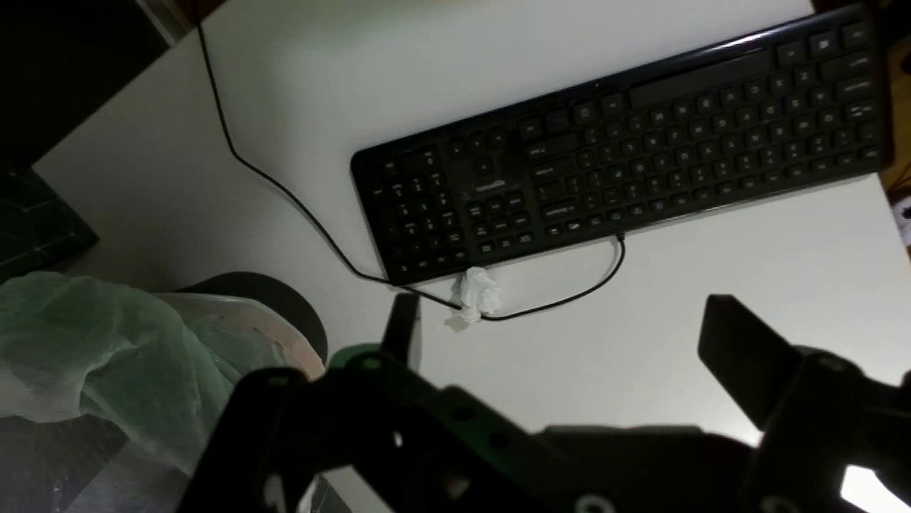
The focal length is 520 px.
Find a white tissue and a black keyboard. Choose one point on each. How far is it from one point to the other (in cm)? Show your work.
White tissue: at (479, 291), depth ~ 50.0 cm
Black keyboard: at (744, 120), depth ~ 43.3 cm
Difference across the image ~ 26.2 cm
Depth difference = 50.0 - 43.3 = 6.7 cm
Distance = sqrt(difference across the image**2 + depth difference**2) = sqrt(26.2**2 + 6.7**2) = 27.0 cm
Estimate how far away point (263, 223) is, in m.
0.531
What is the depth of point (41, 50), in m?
0.476
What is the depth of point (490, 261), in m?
0.502
